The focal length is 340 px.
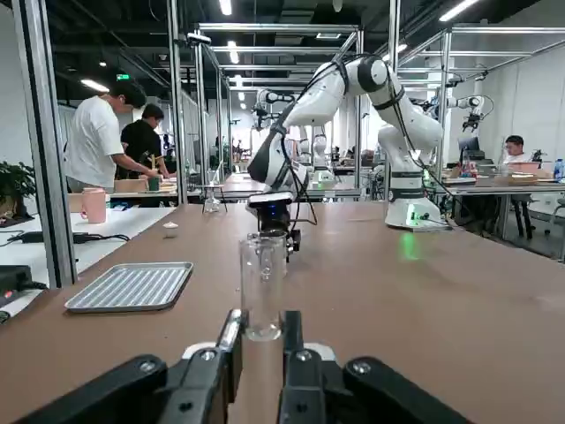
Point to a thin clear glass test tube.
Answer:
(263, 284)

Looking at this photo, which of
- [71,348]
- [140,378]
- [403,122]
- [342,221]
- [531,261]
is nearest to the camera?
[140,378]

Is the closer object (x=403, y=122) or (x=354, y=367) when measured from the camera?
(x=354, y=367)

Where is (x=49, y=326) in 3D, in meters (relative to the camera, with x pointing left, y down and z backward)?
(0.392, 0.183, -0.568)

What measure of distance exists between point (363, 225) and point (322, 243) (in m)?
0.313

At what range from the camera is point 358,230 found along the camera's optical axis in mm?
1240

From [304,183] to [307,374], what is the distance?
91.8 cm

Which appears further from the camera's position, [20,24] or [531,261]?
[531,261]

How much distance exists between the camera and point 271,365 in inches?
5.79

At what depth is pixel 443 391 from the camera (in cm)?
40.3

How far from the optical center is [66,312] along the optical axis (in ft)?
2.030

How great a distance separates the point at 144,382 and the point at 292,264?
0.782m

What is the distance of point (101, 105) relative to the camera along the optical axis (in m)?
2.340

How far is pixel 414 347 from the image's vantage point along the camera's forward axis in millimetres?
496

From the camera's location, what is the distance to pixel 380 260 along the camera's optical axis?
0.899 meters

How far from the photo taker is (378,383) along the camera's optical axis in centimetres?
9.4

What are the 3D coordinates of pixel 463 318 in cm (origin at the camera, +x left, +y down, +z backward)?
(-30.6, 17.3, -57.8)

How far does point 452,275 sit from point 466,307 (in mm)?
174
